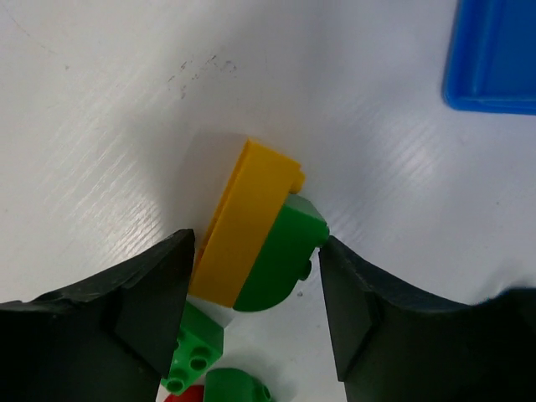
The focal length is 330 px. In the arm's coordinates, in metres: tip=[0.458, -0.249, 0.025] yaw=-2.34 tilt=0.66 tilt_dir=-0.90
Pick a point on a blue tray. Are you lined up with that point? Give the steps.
Blue tray: at (490, 77)
Spot straight below the gripper: (254, 240)
Error right in the picture ~ 0.091 m
Error up in the picture ~ 0.070 m
Picture right, in the arm's axes = (cos(yaw), sin(yaw)) = (cos(-2.34), sin(-2.34)) = (-0.696, -0.718)
Picture up, in the arm's axes = (-sin(yaw), cos(yaw)) = (0.718, -0.696)
Move = error right * picture right + error up * picture up = 0.091 * (-0.696, -0.718) + 0.070 * (0.718, -0.696) = (-0.013, -0.114) m
Goal = tip + move = (0.458, -0.249) + (-0.013, -0.114) = (0.445, -0.363) m
Length of the move = sqrt((-0.013)**2 + (-0.114)**2) = 0.115 m
Lined up (within 0.02 m)? 0.115 >= 0.02, so no
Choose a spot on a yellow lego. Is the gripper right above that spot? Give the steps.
Yellow lego: at (265, 175)
Spot straight below the gripper: (254, 240)
Error right in the picture ~ 0.003 m
Error up in the picture ~ 0.033 m
Picture right, in the arm's axes = (cos(yaw), sin(yaw)) = (cos(-2.34), sin(-2.34)) = (-0.696, -0.718)
Picture up, in the arm's axes = (-sin(yaw), cos(yaw)) = (0.718, -0.696)
Move = error right * picture right + error up * picture up = 0.003 * (-0.696, -0.718) + 0.033 * (0.718, -0.696) = (0.022, -0.025) m
Goal = tip + move = (0.458, -0.249) + (0.022, -0.025) = (0.480, -0.274) m
Length of the move = sqrt(0.022**2 + (-0.025)**2) = 0.033 m
Lined up (within 0.02 m)? 0.033 >= 0.02, so no
